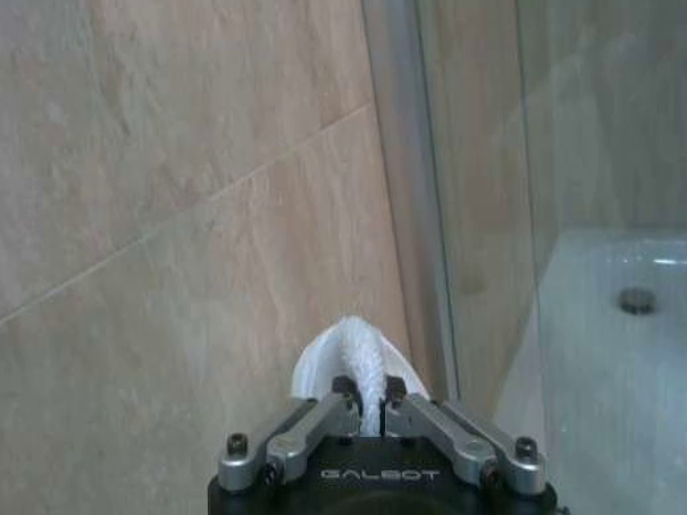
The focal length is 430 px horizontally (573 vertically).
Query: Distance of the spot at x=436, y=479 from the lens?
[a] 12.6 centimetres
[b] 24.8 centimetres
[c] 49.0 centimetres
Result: a
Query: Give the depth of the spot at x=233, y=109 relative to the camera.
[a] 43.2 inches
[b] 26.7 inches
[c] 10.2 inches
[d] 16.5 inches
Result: c
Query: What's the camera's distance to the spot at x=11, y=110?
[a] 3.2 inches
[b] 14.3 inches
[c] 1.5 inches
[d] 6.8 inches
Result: d
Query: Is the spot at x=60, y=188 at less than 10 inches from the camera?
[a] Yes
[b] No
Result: a
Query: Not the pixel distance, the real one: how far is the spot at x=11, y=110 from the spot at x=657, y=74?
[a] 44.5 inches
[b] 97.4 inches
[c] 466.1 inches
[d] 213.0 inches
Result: a
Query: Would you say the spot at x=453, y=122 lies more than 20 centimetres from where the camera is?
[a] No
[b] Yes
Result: b
